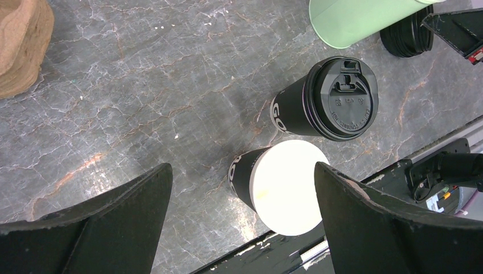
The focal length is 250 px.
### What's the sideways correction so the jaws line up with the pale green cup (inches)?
My estimate is 5.6 in to the right.

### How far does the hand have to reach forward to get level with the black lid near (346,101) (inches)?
Approx. 4.1 in.

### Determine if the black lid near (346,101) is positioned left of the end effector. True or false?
False.

